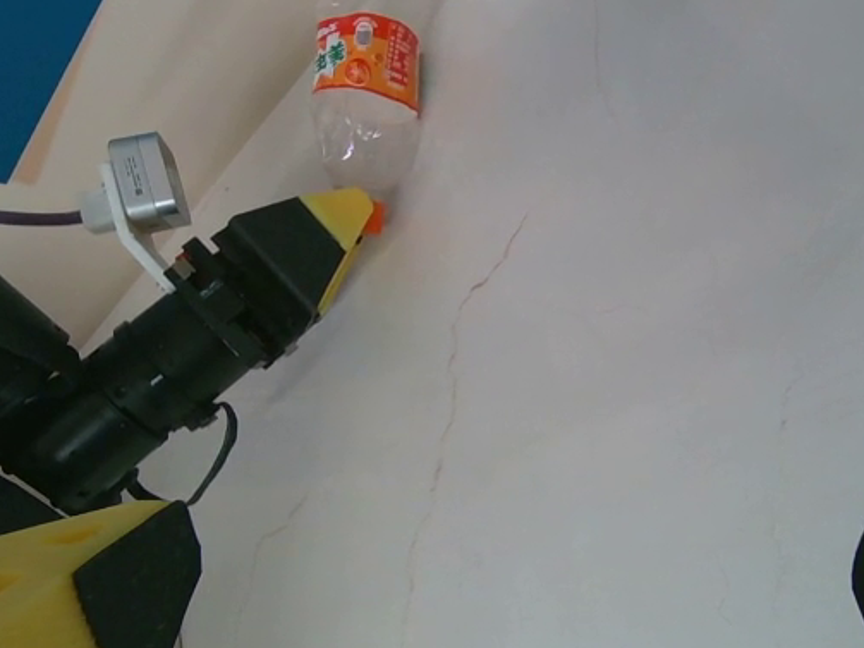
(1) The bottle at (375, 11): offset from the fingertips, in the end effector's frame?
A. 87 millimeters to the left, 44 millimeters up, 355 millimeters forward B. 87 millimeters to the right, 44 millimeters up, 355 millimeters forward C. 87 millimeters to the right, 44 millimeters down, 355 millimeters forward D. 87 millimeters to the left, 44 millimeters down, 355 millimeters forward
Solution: A
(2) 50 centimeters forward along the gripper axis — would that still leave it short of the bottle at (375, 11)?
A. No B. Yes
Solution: A
